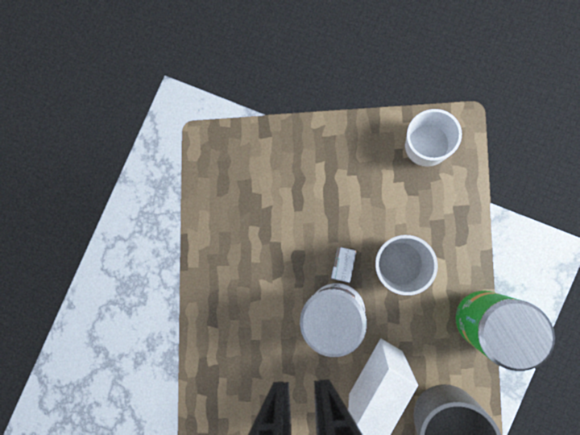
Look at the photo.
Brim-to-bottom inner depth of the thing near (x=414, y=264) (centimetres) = 7
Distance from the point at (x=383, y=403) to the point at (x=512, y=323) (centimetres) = 16
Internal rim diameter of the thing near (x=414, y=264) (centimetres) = 6
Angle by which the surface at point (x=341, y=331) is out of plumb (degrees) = 90
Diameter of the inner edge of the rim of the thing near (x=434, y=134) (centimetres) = 6
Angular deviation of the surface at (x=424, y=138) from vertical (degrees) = 90
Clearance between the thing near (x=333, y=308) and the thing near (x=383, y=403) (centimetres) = 3
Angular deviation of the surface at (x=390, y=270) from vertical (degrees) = 90
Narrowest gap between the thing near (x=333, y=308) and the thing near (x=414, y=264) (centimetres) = 3
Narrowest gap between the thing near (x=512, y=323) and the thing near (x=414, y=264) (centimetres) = 6
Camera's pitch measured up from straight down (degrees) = 11
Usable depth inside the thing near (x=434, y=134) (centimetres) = 5
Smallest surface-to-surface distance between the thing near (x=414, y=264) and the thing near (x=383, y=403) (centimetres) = 7
